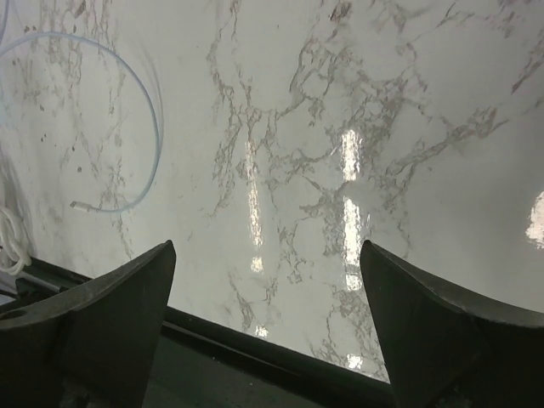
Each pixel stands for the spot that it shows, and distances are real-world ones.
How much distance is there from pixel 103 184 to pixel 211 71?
197 mm

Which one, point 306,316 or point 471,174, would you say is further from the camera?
point 306,316

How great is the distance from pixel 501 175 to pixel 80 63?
0.388 metres

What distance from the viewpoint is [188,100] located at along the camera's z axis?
0.877 feet

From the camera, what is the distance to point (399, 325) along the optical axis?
0.345 ft

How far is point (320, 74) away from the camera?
20.1 cm

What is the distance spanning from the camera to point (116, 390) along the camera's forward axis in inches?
3.72

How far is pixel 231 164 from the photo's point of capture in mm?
254

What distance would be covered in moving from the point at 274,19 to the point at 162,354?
1.103 ft

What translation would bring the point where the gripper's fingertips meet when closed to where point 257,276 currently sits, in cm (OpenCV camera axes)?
(-0.9, 3.6, 11.2)

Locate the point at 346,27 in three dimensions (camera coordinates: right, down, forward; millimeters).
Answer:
(43, -100, 187)

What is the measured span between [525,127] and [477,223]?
5.0cm

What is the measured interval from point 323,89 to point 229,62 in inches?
3.09

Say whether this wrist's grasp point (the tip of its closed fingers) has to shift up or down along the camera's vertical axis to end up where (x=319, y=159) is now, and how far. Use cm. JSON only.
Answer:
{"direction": "up", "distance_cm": 5.0}

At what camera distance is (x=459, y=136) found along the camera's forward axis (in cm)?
16.5

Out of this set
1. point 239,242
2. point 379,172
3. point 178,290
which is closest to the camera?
point 379,172

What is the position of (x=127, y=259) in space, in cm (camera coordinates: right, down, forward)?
(-15.7, 6.1, 36.5)

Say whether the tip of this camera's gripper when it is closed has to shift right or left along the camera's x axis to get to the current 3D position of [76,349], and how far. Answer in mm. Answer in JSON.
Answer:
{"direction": "left", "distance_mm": 43}

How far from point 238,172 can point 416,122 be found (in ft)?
0.422

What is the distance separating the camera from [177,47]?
0.264 metres

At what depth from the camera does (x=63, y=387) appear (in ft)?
0.233

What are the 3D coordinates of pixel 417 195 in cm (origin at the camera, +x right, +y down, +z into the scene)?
(8.1, -0.5, 18.2)

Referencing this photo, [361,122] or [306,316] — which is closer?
[361,122]

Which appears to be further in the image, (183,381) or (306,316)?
(183,381)

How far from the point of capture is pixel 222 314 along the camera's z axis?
0.293 meters

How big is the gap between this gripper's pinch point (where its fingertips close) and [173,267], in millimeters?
43

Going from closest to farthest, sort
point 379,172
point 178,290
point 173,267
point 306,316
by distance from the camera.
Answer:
point 173,267 → point 379,172 → point 306,316 → point 178,290
